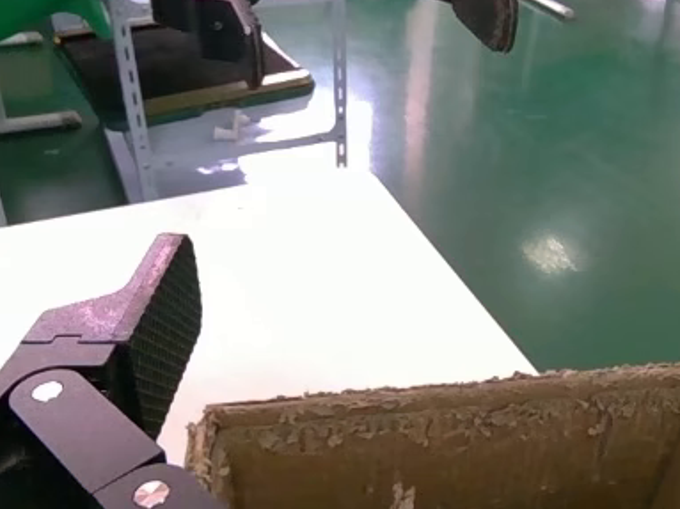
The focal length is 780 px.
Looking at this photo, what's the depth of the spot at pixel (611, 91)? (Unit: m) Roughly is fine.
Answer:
~3.26 m.
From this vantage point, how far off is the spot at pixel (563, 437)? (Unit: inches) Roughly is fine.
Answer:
~19 in.
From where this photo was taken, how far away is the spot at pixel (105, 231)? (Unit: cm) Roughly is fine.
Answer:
~108 cm.
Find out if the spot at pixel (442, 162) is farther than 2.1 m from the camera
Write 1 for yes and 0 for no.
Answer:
1
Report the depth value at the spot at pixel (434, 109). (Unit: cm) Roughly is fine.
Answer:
~315 cm.
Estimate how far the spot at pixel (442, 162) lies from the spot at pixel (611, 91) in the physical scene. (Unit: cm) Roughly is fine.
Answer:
~99 cm.
